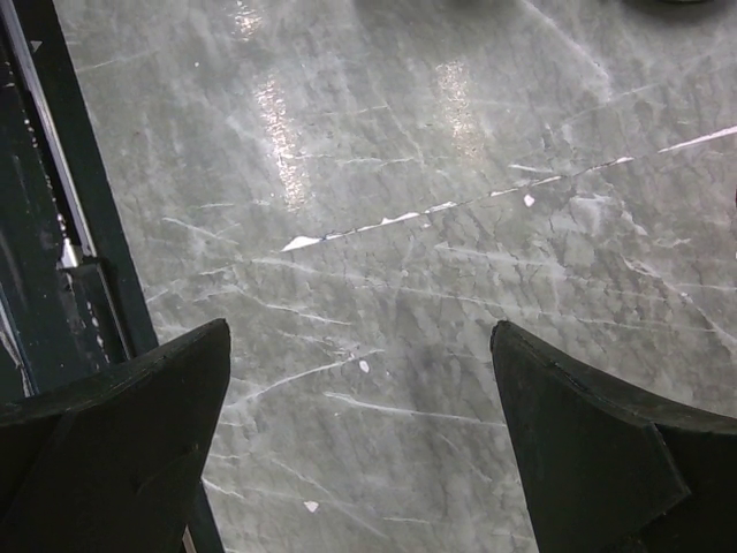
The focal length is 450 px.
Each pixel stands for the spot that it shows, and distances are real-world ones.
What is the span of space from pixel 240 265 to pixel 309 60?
13.3cm

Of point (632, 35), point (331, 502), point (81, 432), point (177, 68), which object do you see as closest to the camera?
point (81, 432)

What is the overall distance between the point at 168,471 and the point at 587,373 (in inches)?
3.84

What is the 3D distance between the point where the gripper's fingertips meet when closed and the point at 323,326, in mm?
144

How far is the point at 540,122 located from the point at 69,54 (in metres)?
0.297

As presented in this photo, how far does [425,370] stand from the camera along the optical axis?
11.23 inches

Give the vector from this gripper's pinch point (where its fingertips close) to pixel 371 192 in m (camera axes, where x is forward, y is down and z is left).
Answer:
(0.126, -0.068, -0.002)

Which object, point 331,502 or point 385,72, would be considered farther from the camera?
point 331,502

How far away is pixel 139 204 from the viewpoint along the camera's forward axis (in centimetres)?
29.4

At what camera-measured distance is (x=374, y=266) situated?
28.1cm

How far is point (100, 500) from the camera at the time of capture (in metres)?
0.080

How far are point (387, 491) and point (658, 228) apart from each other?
233mm

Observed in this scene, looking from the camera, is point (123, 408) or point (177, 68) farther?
point (177, 68)

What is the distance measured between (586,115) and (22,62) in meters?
0.359

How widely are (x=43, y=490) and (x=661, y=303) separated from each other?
293 mm

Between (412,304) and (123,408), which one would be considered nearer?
(123,408)

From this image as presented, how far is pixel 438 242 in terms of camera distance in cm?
27.4

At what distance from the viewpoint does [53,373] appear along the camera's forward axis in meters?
0.314

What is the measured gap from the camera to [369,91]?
26.8cm

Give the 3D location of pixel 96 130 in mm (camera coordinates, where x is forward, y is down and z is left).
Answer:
(292, -93, 183)

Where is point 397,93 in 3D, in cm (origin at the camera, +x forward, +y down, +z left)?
(26.6, -10.6, -1.2)

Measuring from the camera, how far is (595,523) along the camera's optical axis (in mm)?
79

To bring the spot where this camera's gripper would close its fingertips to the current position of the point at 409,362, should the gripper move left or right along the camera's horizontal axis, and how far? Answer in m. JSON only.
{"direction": "right", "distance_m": 0.026}

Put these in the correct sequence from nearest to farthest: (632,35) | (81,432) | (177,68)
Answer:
(81,432), (632,35), (177,68)

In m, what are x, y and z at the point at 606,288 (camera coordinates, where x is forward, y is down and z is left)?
(0.266, 0.009, -0.135)

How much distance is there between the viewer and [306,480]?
30.5 centimetres

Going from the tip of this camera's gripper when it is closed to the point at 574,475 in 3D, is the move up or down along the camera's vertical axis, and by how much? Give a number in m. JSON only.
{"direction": "down", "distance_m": 0.021}
